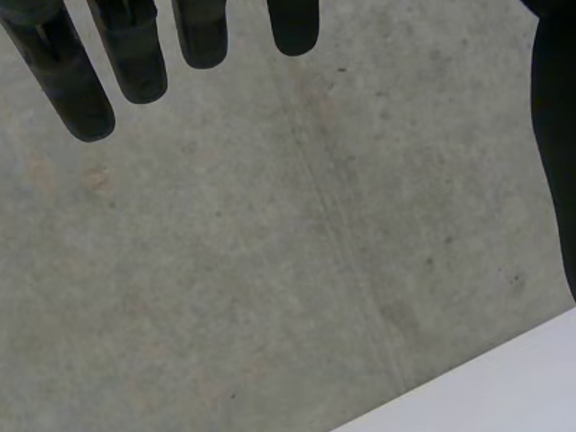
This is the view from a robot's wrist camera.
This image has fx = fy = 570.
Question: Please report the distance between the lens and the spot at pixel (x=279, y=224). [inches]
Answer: It's about 28.1in away.

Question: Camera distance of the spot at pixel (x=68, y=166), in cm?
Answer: Approximately 66.6cm.

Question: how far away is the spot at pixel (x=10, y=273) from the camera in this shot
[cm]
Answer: About 65.5cm.

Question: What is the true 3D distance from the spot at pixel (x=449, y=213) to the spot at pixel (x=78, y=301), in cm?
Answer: Best guess: 48.4cm.

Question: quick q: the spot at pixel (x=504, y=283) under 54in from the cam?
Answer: Yep

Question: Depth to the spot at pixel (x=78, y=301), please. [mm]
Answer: 669mm from the camera.

